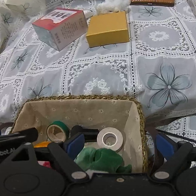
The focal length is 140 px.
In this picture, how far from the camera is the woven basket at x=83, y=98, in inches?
9.5
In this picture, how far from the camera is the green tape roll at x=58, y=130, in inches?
11.5
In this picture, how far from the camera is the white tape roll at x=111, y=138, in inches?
10.7
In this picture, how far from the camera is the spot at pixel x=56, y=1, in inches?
18.2
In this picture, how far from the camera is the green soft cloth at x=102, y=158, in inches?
7.5
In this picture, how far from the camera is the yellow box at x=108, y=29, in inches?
10.3
